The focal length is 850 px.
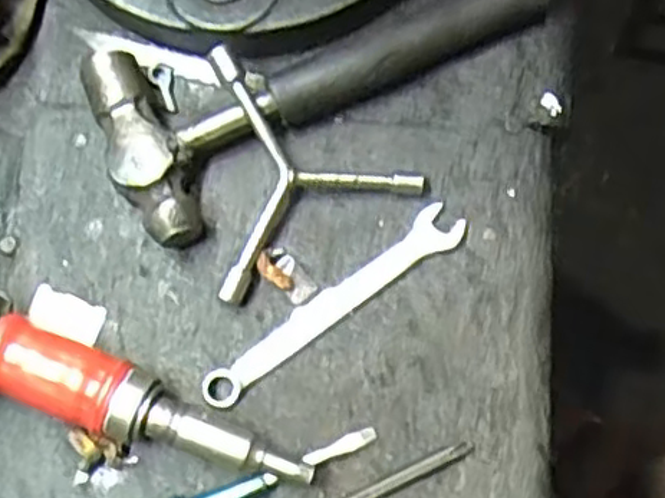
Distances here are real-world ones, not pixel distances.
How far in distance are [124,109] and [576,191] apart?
0.986 meters

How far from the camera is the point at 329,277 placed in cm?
44.0

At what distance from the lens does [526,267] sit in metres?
0.435

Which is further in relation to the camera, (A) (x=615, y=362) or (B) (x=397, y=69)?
(A) (x=615, y=362)

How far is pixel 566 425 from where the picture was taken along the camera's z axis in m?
1.186

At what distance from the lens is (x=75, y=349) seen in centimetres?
41.1

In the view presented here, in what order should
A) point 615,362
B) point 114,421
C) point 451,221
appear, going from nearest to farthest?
1. point 114,421
2. point 451,221
3. point 615,362

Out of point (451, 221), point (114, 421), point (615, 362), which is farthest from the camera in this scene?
point (615, 362)

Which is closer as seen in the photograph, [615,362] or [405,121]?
[405,121]

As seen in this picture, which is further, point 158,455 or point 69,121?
point 69,121

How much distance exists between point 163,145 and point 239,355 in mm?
113

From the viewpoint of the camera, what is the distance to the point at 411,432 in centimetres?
42.1

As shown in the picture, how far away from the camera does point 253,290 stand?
439mm

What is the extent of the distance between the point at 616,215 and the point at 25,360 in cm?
106.9

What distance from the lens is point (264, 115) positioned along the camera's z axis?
0.442 meters

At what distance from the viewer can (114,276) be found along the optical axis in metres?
0.448

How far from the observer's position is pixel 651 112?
135.1cm

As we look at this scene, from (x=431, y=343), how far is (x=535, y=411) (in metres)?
0.060

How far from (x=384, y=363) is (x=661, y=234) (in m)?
0.987

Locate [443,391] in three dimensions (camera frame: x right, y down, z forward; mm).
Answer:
(55, 71, 423)

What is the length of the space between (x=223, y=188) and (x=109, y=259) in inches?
2.77

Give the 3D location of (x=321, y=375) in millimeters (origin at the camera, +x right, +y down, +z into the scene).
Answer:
(-6, 64, 429)

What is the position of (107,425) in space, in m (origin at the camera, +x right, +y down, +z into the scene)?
(-0.106, 0.083, 0.401)
